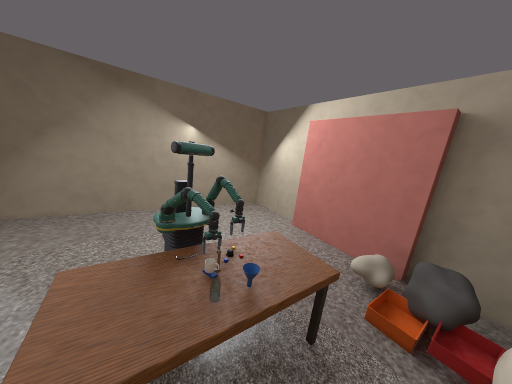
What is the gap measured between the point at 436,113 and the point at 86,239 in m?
5.617

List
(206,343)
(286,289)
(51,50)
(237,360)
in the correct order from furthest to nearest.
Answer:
(51,50) → (237,360) → (286,289) → (206,343)

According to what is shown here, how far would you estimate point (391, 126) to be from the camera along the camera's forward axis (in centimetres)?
293.8

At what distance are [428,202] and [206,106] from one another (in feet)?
16.329

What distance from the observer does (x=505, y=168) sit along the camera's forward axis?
2209mm

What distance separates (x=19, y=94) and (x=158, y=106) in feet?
6.844

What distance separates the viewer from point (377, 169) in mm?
3116

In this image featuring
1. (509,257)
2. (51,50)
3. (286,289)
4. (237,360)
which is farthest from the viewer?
(51,50)

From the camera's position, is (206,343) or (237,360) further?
(237,360)

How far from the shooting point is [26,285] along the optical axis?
199.2 cm

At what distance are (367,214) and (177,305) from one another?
10.868ft

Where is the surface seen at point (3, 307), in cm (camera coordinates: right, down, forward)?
(-240.1, 109.8, 172.6)

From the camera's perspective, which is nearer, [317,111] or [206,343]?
[206,343]

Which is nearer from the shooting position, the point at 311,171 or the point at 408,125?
the point at 408,125

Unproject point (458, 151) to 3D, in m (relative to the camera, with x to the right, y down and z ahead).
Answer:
(2.809, -0.562, 2.519)

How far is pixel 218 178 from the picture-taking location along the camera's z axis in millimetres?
1633

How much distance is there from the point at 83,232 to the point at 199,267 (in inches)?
122.96

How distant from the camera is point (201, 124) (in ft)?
15.748

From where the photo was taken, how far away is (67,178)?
142.17 inches

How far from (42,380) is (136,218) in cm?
378.5

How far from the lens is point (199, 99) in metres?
4.626

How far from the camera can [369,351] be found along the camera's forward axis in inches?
68.72

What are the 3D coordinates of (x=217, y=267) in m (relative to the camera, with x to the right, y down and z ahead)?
(-0.295, 0.579, 1.393)
